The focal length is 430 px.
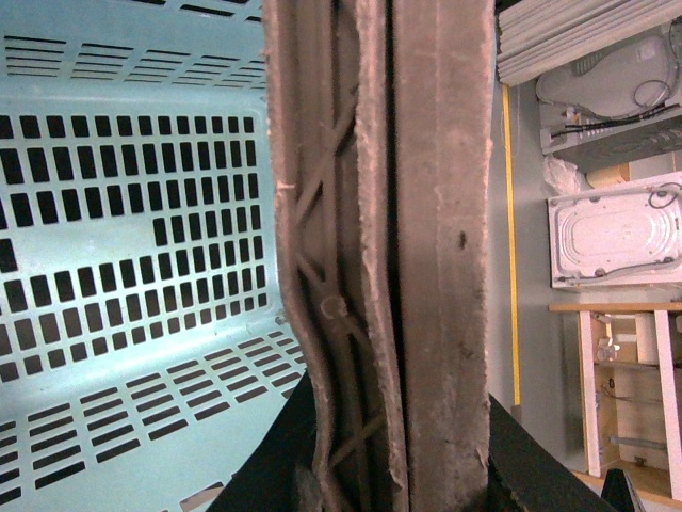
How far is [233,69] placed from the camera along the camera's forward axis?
267 millimetres

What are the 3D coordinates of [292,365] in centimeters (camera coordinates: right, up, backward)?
(-3.8, -8.2, -33.5)

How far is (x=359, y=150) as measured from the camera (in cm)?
7.4

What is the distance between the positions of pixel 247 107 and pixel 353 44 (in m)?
0.282

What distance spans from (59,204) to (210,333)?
145mm

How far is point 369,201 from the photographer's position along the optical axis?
7.4cm

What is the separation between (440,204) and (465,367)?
0.094 ft

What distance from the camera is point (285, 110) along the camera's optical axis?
0.255 ft

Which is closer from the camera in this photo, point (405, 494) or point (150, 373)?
point (405, 494)

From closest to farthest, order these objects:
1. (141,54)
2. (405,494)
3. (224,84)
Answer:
1. (405,494)
2. (141,54)
3. (224,84)

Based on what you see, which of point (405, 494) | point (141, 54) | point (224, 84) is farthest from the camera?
point (224, 84)

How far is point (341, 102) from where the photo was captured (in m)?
0.076

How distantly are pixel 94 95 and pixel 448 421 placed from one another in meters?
0.296

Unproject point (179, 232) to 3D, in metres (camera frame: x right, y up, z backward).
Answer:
(-0.122, 0.022, -0.323)

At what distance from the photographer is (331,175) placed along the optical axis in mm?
77

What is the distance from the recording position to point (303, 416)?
0.084 metres

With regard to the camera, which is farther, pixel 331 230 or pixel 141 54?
pixel 141 54

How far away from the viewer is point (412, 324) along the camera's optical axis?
7.6 centimetres

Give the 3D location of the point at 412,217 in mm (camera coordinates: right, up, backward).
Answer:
(13, 8, -75)

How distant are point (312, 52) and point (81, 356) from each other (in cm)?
30.4

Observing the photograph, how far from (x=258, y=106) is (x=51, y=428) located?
270 millimetres

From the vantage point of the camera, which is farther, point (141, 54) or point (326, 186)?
point (141, 54)

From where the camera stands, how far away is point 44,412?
0.286 meters
